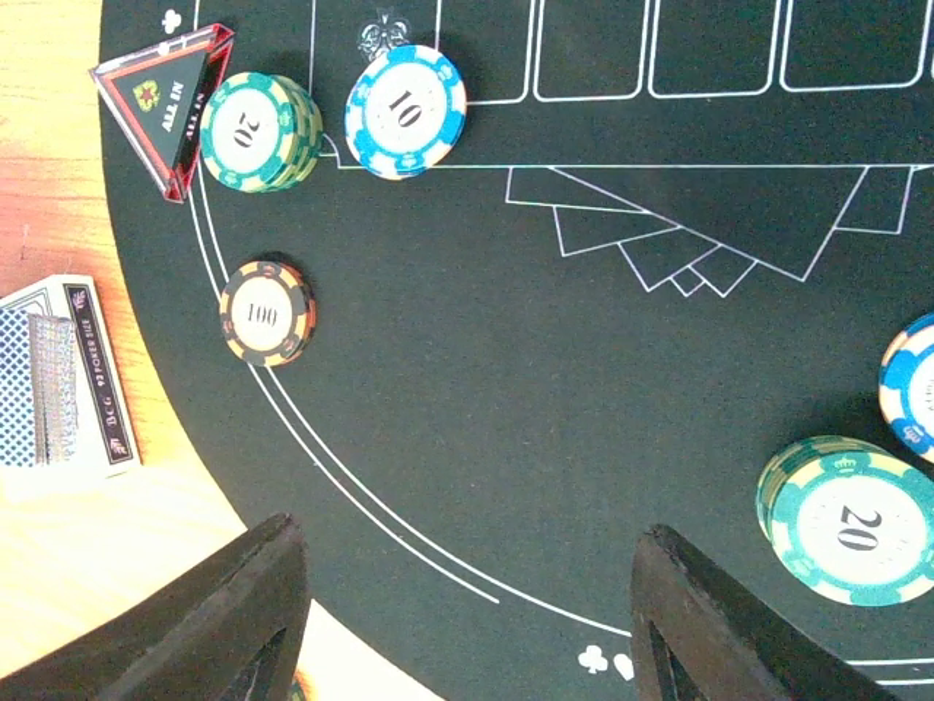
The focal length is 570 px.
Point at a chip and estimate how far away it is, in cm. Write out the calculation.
Position in the image: (406, 102)
Opposite edges: (367, 170), (443, 57)
Size in pixels = √((443 − 367)² + (170 − 57)²) = 136 px
Real size ≈ 4.3 cm
Distance from the camera = focal length × real size ÷ size in pixels = 570 × 4.3 ÷ 136 = 18.0 cm
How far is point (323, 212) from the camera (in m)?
0.212
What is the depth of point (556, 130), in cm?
18.1
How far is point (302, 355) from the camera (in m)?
0.219
